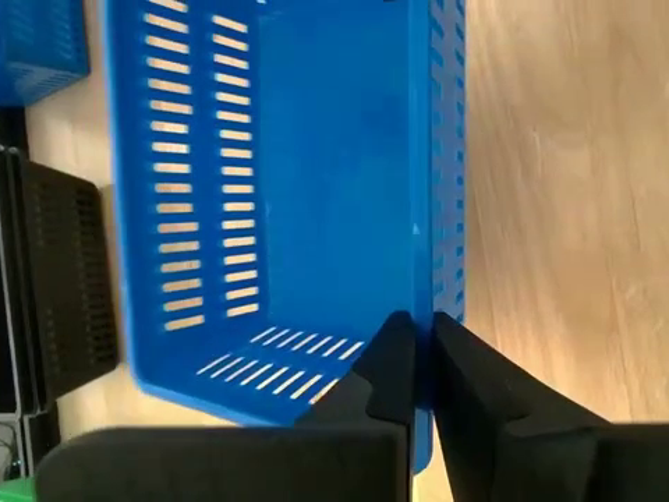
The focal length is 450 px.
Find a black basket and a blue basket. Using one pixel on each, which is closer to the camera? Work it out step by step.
Black basket: pixel (25, 306), depth ≈ 24.9 cm
Blue basket: pixel (289, 98), depth ≈ 17.8 cm
Compare the depths: 17.8 < 24.9
Closer to the camera: blue basket
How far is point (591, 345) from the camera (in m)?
0.170
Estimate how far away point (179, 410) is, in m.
0.281
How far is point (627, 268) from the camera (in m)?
0.163
